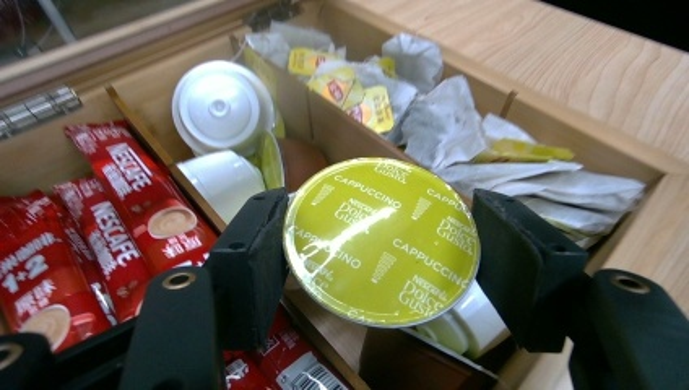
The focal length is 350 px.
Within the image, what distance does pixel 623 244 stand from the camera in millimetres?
116

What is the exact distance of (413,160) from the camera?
0.14 metres

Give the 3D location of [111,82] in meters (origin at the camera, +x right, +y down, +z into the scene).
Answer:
(-0.114, -0.056, 0.171)

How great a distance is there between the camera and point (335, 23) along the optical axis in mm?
230

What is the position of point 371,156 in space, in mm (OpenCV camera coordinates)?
(12, -17, 157)

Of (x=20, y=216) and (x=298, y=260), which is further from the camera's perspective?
(x=20, y=216)

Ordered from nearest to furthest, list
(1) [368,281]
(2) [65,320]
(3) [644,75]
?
(1) [368,281], (2) [65,320], (3) [644,75]

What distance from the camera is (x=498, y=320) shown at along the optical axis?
0.12 metres

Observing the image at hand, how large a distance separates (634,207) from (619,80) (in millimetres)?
226

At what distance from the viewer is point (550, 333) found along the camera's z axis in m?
0.07

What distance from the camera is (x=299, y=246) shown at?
81 millimetres

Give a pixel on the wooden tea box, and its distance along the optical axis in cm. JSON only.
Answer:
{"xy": [567, 138], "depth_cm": 15.6}

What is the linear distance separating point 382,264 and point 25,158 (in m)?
0.18

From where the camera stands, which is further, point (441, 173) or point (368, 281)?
point (441, 173)

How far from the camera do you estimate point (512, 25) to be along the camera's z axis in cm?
35.2

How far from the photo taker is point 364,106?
186 mm

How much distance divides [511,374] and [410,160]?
3.16 inches

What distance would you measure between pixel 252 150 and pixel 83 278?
94 mm
